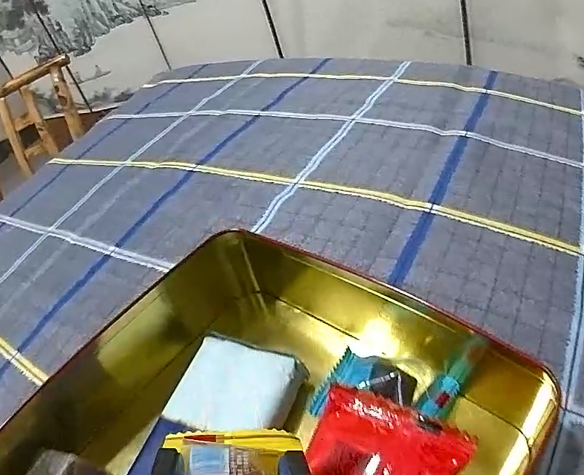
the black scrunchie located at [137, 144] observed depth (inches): black scrunchie not found
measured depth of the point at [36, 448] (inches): 6.8
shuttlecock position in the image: not in frame
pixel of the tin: [125, 367]
